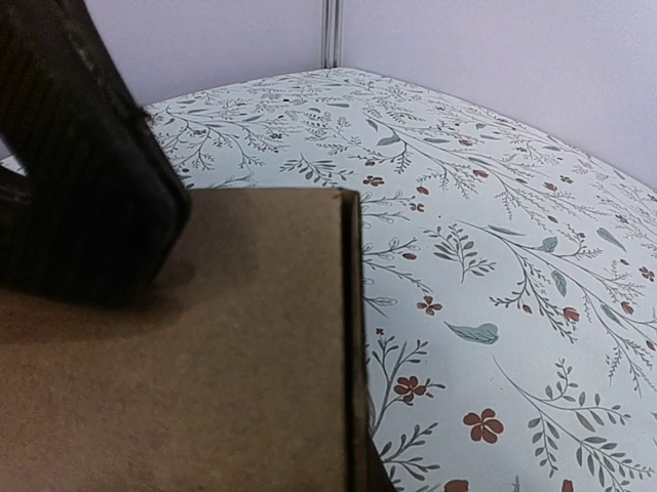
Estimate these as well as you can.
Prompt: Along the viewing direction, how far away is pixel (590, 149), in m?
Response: Approximately 0.376 metres

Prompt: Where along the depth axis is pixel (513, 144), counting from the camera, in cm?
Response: Approximately 36.7 centimetres

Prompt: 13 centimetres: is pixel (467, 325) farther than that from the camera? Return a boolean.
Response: True

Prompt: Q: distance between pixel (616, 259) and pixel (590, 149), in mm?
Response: Approximately 263 millimetres

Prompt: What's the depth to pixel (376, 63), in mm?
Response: Approximately 617 millimetres

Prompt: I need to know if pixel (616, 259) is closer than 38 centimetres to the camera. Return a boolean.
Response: True

